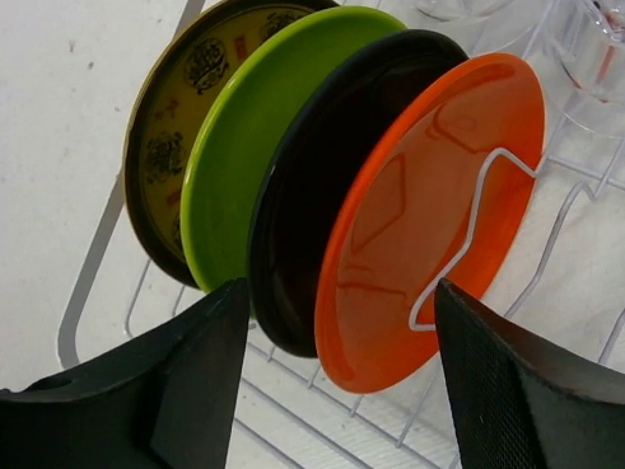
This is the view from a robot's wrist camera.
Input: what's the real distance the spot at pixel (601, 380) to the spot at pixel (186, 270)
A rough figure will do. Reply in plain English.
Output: Somewhere around 8 inches.
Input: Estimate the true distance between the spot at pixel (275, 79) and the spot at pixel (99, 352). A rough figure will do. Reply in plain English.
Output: Best guess: 11 inches.
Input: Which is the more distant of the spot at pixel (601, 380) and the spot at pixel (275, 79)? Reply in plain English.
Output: That's the spot at pixel (275, 79).
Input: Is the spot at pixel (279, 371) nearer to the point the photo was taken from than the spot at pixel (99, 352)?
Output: Yes.
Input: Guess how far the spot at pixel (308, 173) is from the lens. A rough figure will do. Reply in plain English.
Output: It's about 7 inches away.
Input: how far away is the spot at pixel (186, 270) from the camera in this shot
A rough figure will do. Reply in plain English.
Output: Its depth is about 9 inches.
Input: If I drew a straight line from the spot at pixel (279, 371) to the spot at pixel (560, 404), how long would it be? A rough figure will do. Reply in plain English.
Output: Straight line: 11 inches.
